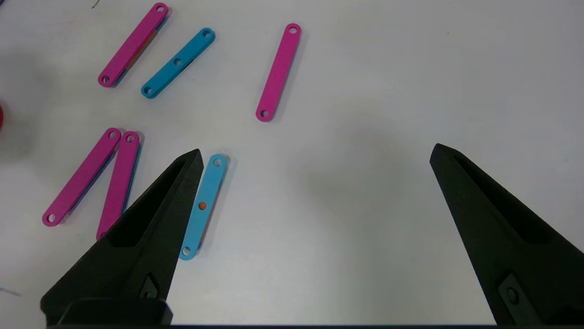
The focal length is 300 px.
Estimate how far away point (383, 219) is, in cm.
32.6
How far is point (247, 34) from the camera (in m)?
0.378
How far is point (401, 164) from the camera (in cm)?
33.9
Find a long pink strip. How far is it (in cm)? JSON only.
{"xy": [122, 174], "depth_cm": 33.6}
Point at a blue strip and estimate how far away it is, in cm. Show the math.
Position in the image: (205, 198)
Edges: (184, 260), (220, 154)
Apparent size = sqrt((220 - 184)**2 + (260 - 154)**2) = 112 px
Physical size ~ 12.0 cm
Distance from the camera = focal length * physical size / apparent size = 300 * 12.0 / 112 = 32.1 cm
